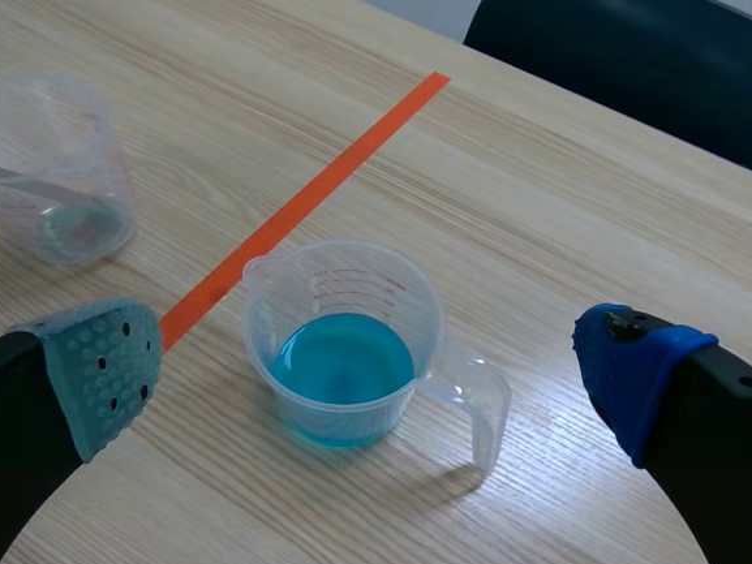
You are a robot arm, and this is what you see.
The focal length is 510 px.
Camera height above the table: 294 mm
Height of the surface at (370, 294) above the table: 55 mm
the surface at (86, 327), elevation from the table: 213 mm
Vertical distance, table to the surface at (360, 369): 28 mm
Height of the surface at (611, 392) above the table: 205 mm
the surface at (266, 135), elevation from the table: 0 mm
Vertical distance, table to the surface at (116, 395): 197 mm
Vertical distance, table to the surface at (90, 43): 0 mm
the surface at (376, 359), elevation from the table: 27 mm
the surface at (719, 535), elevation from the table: 216 mm
